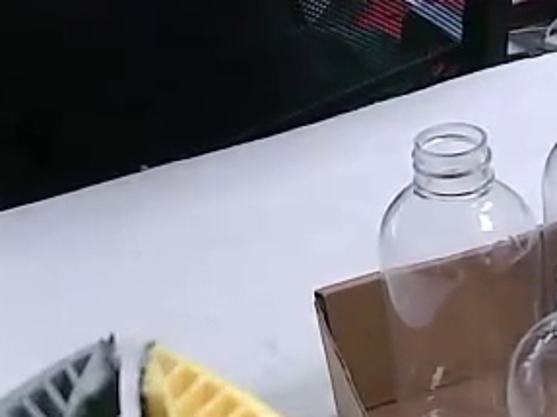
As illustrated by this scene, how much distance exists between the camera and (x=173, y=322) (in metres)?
0.39

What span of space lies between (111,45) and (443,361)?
49.5 centimetres

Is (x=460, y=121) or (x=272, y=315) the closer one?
(x=272, y=315)

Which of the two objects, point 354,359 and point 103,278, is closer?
point 354,359

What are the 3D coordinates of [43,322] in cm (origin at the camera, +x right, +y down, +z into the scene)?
(-11.2, 5.5, 41.2)

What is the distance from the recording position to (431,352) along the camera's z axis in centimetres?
26.6

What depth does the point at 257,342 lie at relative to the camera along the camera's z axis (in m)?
0.37

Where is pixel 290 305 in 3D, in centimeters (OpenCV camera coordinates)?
(0.5, 4.3, 38.9)

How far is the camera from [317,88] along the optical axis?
2.557 ft

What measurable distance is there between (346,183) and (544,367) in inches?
10.92

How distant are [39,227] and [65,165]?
11.08 inches

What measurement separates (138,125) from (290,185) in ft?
1.03

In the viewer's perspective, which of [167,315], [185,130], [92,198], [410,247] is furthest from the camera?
[185,130]

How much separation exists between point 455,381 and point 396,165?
8.18 inches

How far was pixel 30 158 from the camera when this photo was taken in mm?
753

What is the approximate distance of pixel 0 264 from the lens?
0.47 meters

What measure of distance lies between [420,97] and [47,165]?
0.37 meters

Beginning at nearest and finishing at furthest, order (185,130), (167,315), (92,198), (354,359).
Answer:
(354,359), (167,315), (92,198), (185,130)

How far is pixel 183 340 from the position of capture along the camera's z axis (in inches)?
14.94

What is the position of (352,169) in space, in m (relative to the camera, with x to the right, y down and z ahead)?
(0.039, -0.021, 0.475)

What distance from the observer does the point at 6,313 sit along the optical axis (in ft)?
1.39

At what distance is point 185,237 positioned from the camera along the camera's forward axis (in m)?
0.45

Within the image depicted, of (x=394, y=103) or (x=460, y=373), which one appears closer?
(x=460, y=373)
